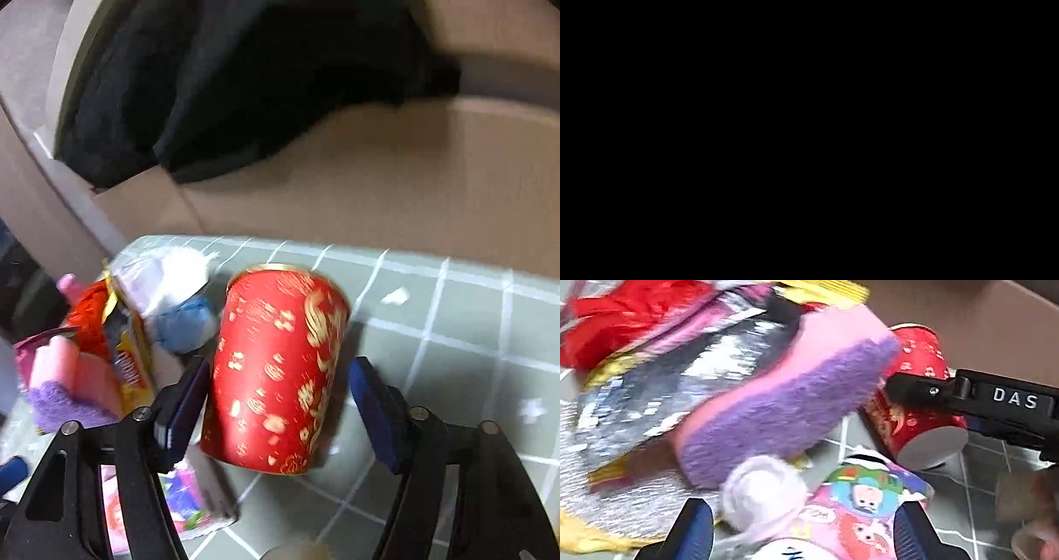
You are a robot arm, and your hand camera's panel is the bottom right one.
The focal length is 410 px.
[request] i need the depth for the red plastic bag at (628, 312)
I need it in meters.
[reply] 0.198 m
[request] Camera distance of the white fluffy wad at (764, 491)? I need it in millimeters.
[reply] 153 mm
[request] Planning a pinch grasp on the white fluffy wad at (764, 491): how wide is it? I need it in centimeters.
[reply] 3.3 cm
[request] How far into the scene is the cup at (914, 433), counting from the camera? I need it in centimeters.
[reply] 22.6 cm
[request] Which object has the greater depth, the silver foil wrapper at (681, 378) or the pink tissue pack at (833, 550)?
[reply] the pink tissue pack
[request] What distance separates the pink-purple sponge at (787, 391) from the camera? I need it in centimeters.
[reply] 15.4 cm
